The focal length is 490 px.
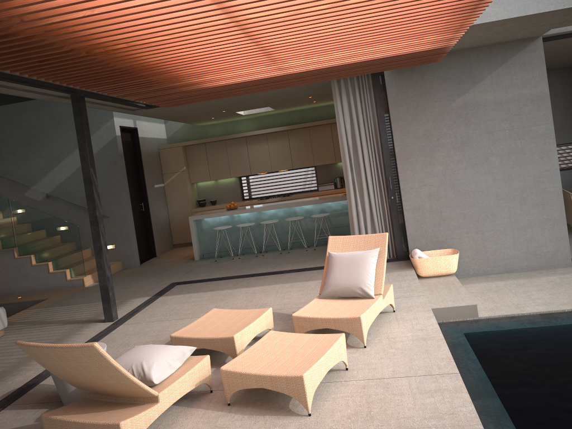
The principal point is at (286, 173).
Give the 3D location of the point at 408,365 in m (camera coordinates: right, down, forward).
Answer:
(0.97, 1.52, 3.91)

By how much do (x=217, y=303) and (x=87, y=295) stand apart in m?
2.84

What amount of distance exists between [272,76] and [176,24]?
257cm

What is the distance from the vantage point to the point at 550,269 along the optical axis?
22.9 ft

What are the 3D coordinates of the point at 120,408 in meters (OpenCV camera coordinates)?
(-1.12, 1.61, 3.36)

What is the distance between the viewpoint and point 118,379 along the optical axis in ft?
10.4

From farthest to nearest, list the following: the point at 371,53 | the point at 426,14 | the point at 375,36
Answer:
the point at 371,53, the point at 375,36, the point at 426,14

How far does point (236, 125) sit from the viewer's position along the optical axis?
12.5 metres

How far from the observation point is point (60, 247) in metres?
9.05

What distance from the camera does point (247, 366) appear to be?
3630mm

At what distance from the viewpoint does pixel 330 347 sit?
375cm

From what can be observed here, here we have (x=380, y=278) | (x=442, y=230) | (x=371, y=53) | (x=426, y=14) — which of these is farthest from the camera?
(x=442, y=230)

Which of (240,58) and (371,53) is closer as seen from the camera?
(240,58)

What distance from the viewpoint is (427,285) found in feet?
21.5

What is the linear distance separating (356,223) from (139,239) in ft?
17.6

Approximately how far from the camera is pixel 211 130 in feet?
41.5

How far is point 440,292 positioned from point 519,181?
213 centimetres

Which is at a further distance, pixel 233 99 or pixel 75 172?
pixel 75 172

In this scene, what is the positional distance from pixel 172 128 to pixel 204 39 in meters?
9.17

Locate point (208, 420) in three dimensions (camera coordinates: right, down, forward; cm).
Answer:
(-55, 175, 348)

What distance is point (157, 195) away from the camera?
1180 cm

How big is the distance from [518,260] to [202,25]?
573 cm

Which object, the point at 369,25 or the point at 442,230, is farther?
the point at 442,230
